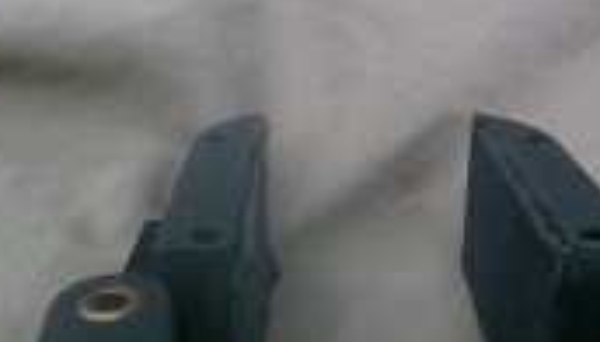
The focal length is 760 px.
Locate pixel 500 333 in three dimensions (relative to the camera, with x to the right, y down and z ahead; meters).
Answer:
(0.023, 0.018, 0.087)

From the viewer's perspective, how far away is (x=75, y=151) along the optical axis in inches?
3.96

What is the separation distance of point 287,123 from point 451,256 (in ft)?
0.095

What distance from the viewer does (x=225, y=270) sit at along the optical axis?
7.4 cm

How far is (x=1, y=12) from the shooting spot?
4.10 inches

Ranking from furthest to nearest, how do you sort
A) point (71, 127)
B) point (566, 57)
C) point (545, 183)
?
point (566, 57), point (71, 127), point (545, 183)

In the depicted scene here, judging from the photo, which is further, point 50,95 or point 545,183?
point 50,95

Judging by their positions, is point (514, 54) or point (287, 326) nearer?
point (287, 326)

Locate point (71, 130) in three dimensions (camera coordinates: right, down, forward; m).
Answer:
(-0.031, -0.005, 0.102)

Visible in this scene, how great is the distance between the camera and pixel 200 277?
74mm

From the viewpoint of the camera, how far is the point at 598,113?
0.391 feet

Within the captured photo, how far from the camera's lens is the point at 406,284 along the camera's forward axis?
100 millimetres

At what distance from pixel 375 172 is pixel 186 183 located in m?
0.032

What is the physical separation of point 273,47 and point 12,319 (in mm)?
53

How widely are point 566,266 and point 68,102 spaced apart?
0.225ft

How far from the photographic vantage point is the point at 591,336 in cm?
7.4

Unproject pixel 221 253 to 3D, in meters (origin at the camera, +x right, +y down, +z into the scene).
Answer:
(-0.008, 0.008, 0.074)

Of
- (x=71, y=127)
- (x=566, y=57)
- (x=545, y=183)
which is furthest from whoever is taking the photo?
(x=566, y=57)

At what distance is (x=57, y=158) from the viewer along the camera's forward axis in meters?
0.100

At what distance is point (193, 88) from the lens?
0.349ft

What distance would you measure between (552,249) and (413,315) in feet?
0.094

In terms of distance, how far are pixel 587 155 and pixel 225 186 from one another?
60 millimetres

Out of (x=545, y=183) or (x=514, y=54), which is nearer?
(x=545, y=183)
